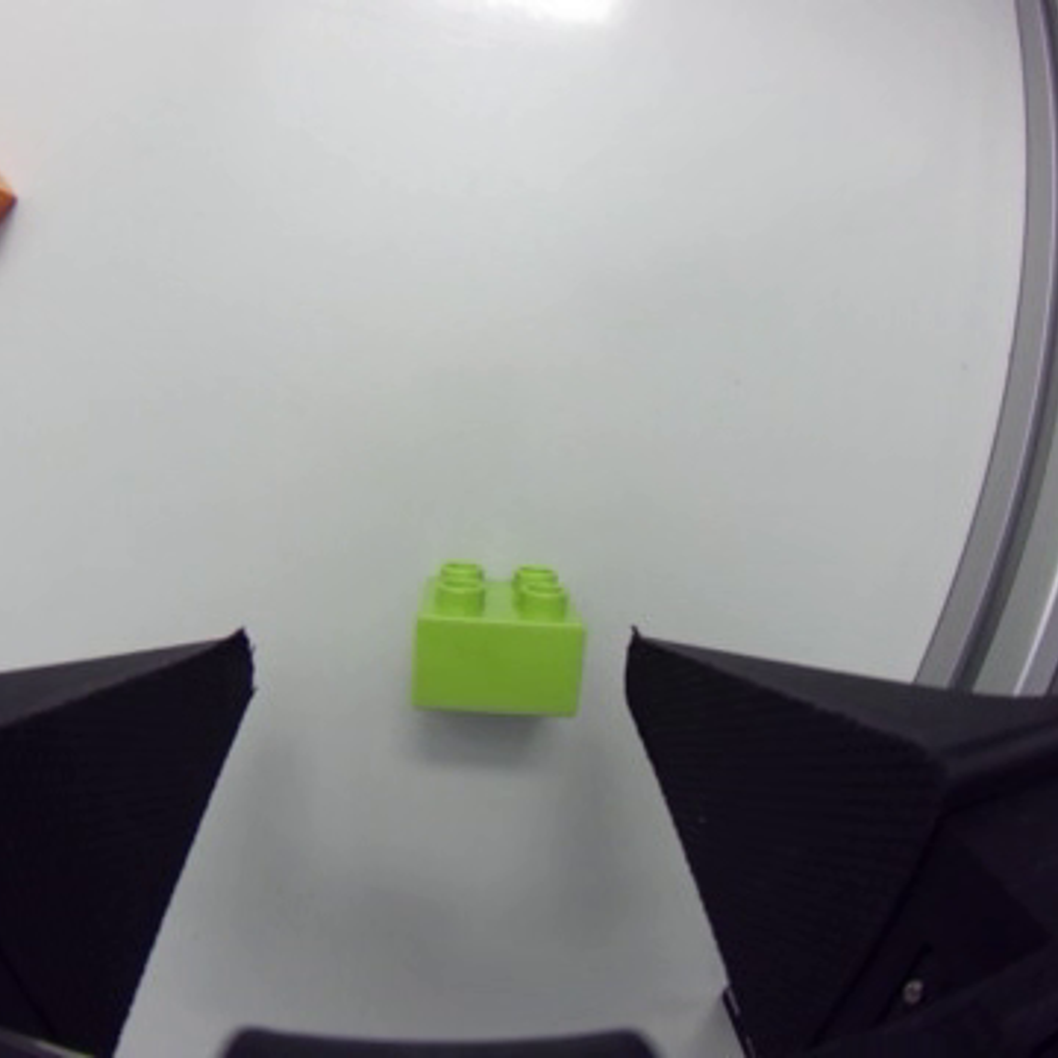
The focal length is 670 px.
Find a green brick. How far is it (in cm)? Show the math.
Location: (501, 636)
Opposite edges: (415, 633), (582, 644)
Apparent size = √((582 - 415)² + (644 - 633)²) = 167 px
True size ≈ 3.1 cm
Depth = focal length · true size / apparent size = 670 · 3.1 / 167 = 12.4 cm
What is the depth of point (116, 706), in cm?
7.3
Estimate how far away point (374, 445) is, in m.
0.148
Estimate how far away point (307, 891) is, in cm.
16.2
